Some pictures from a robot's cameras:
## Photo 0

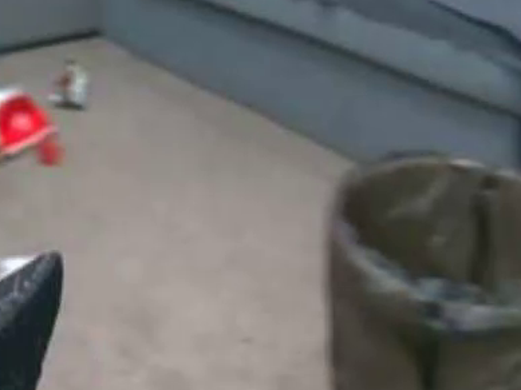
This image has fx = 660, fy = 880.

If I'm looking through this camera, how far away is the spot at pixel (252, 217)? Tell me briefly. Depth: 116.3 centimeters.
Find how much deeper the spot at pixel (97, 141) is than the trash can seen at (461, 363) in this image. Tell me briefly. I'd say 93.3 centimeters.
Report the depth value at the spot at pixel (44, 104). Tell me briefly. Around 156.1 centimeters.
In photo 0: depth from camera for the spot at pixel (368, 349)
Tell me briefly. Close to 51.3 centimeters.
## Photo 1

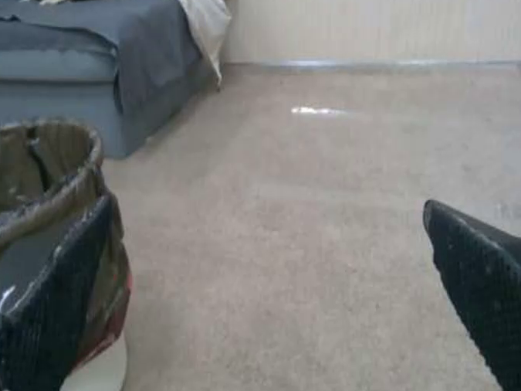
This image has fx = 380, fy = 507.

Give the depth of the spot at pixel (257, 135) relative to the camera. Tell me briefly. Close to 105.2 centimeters.
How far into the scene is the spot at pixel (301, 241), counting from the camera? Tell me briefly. 70.8 centimeters, roughly.
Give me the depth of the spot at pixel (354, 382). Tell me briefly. The spot at pixel (354, 382) sits about 48.5 centimeters away.
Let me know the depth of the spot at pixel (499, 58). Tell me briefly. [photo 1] I'd estimate 138.7 centimeters.
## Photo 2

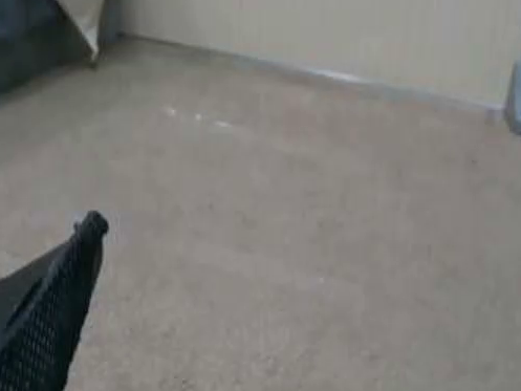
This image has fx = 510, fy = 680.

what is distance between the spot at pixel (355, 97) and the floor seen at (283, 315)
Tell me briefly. They're about 76.7 centimeters apart.
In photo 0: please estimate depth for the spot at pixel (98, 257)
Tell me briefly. Roughly 102.5 centimeters.
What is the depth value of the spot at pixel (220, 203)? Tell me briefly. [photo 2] Roughly 88.2 centimeters.
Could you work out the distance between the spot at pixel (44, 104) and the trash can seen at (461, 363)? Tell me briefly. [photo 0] Just about 130.0 centimeters.
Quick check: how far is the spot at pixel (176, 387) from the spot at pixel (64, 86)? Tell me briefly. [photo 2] Around 86.8 centimeters, point to point.
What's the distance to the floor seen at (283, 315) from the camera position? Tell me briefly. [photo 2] Its depth is about 65.6 centimeters.
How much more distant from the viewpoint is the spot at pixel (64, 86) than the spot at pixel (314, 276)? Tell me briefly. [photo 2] The spot at pixel (64, 86) is farther by 52.9 centimeters.
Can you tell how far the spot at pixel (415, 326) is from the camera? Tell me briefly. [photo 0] About 47.0 centimeters.
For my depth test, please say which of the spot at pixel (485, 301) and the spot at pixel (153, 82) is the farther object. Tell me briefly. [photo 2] The spot at pixel (153, 82) is more distant.
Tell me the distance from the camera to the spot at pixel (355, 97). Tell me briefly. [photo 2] 132.6 centimeters.
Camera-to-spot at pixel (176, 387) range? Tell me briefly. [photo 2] That's 56.4 centimeters.
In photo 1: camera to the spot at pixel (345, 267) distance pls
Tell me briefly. That's 65.5 centimeters.
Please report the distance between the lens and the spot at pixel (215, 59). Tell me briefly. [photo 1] Depth: 129.2 centimeters.
